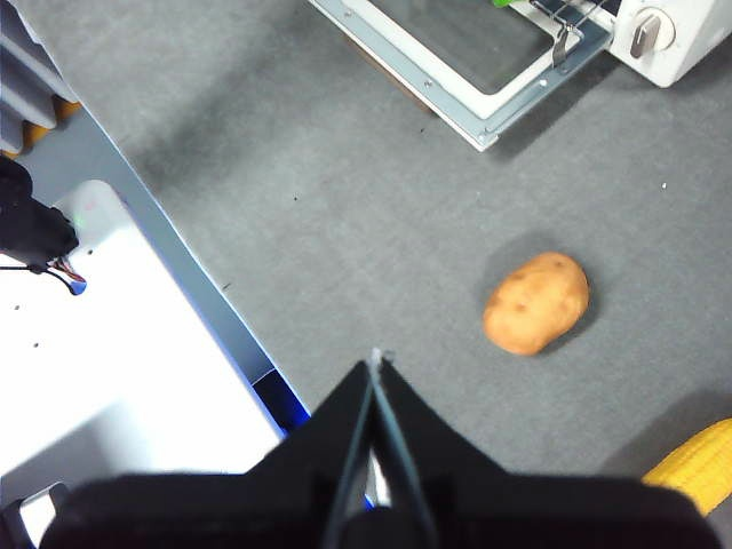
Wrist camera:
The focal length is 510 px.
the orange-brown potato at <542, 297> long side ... 8.9 centimeters.
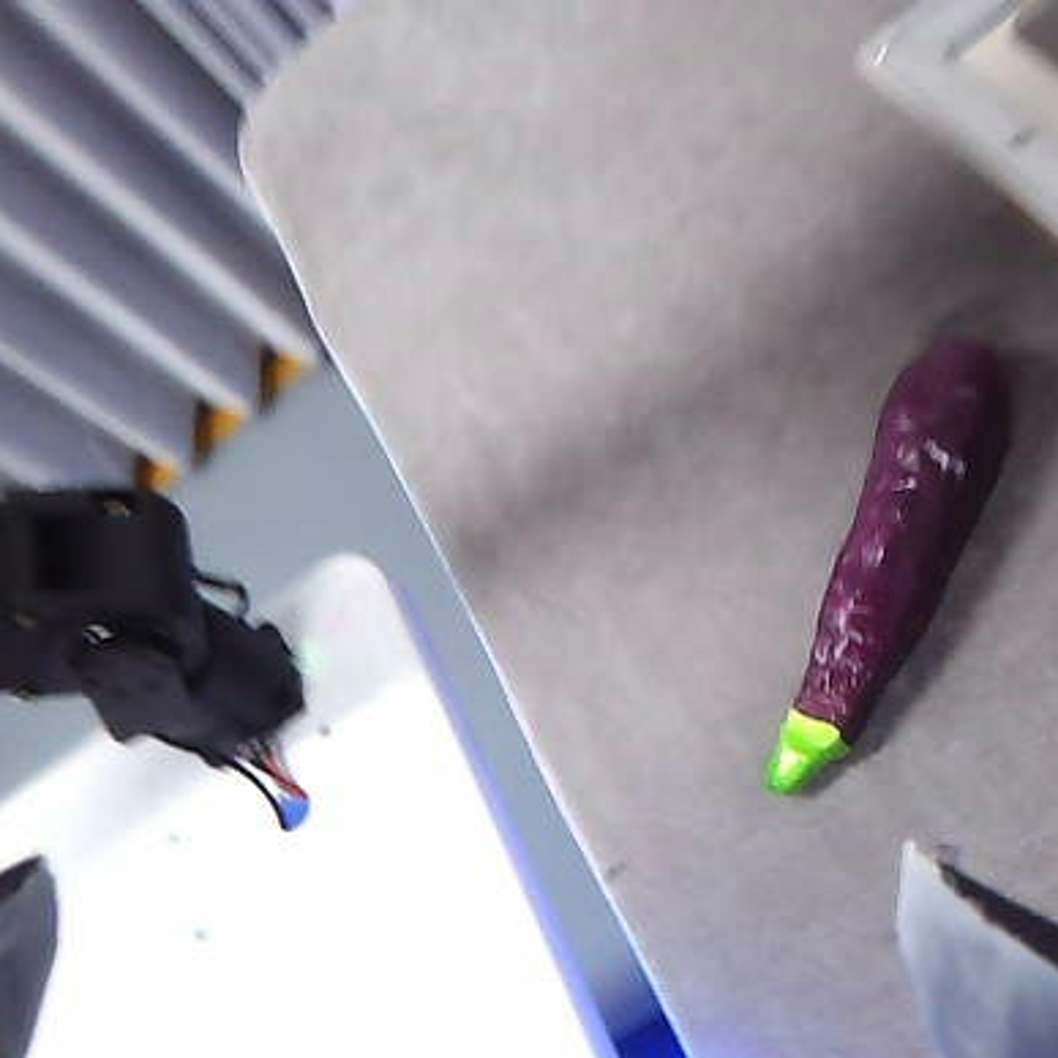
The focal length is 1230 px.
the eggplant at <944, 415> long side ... 15.2 centimeters.
